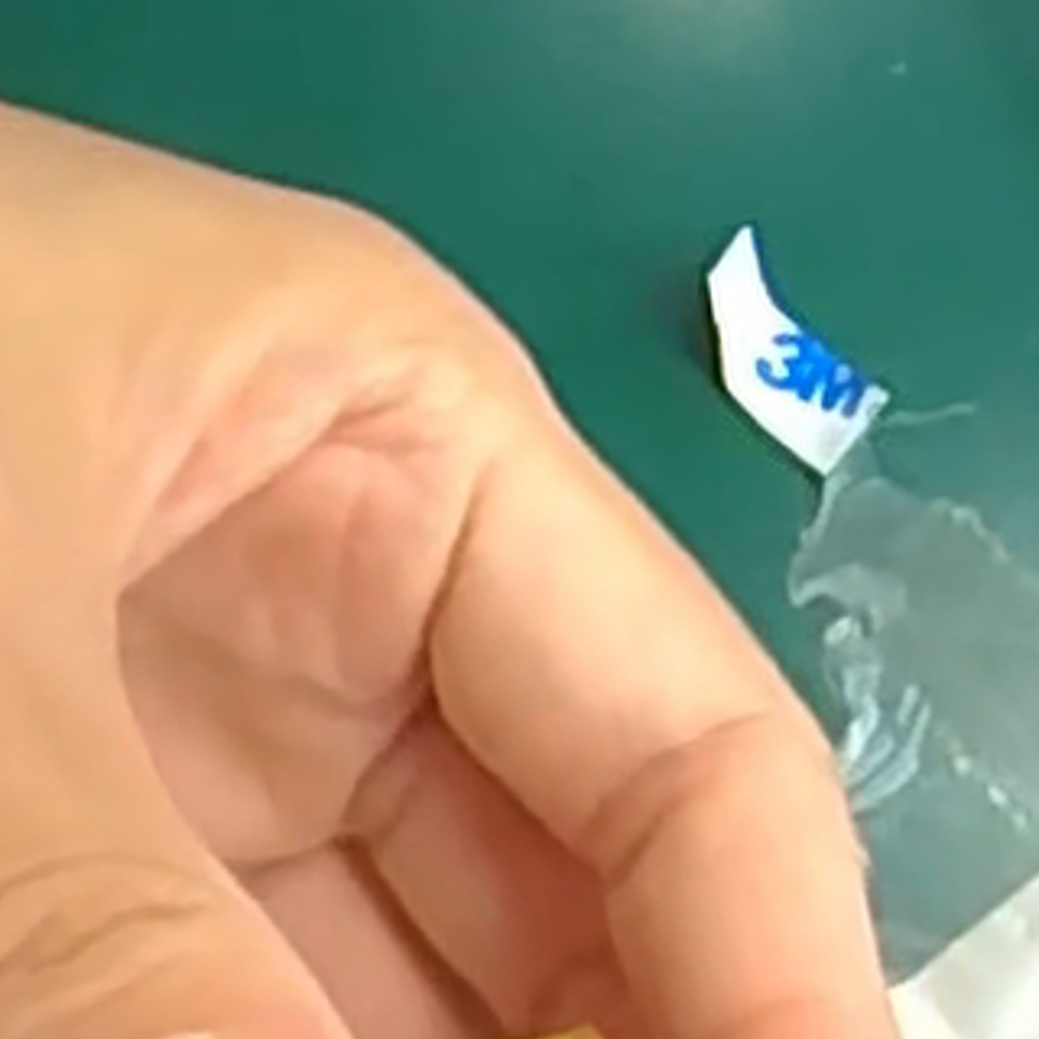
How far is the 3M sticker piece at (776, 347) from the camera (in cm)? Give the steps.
Edge pixels: (707, 269), (856, 450)
Physical span ~ 2.4 cm
Span in the image = sqrt((856 - 707)**2 + (450 - 269)**2) = 234 px
Focal length ~ 2450 px
Depth = focal length * physical span / span in the image = 2450 * 2.4 / 234 = 25.1 cm
